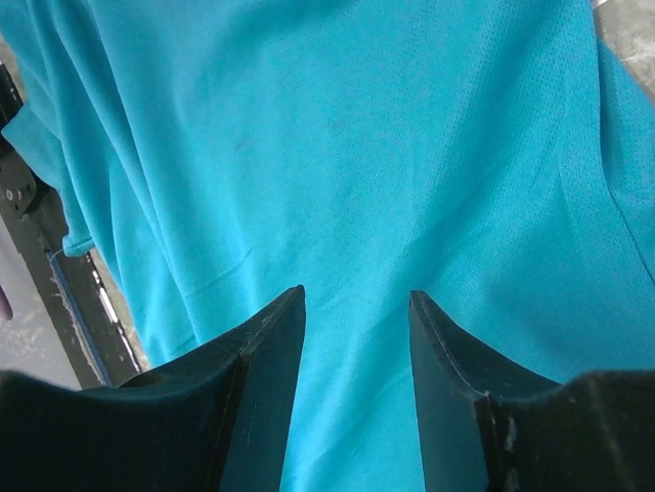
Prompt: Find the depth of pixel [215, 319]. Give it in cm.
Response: 28.6 centimeters.

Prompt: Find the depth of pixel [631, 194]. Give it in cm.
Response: 13.8 centimeters.

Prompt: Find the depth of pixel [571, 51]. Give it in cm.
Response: 14.1 centimeters.

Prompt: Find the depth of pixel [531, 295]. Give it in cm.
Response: 17.2 centimeters.

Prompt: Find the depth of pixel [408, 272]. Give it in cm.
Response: 19.7 centimeters.

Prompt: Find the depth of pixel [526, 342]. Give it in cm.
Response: 17.8 centimeters.

